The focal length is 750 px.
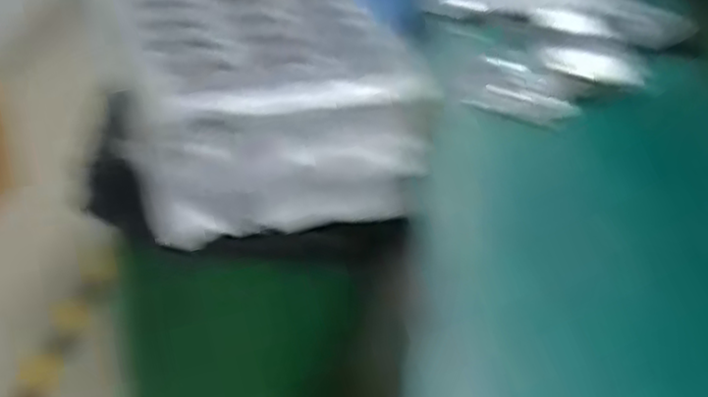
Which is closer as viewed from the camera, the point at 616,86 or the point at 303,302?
the point at 616,86

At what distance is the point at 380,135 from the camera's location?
806 mm

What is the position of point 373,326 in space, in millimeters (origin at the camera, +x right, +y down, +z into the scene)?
(30, 208, 1233)

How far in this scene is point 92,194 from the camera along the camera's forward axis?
0.967m

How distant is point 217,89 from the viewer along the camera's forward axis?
768mm

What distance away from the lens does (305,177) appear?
2.699 ft

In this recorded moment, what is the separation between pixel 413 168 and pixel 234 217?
0.209 m

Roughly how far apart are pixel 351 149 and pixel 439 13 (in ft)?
1.218

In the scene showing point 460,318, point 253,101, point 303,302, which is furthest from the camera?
point 303,302

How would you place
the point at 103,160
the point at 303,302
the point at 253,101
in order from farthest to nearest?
the point at 303,302
the point at 103,160
the point at 253,101

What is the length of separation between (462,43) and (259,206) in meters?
0.381

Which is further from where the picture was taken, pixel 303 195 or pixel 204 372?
pixel 204 372

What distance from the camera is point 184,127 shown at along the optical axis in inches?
29.85

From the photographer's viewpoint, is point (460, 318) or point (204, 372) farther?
point (204, 372)

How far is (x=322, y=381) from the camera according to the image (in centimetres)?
126.2

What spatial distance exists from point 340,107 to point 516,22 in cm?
35.9

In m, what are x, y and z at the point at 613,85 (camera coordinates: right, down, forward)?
(0.281, -0.124, 0.856)

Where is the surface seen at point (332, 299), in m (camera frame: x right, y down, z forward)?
(-0.037, 0.163, 1.218)

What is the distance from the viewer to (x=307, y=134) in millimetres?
797

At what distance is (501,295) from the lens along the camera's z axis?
1.921ft

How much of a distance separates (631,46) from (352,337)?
60.3 centimetres

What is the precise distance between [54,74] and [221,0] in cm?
72.9

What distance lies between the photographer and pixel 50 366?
130.1 cm
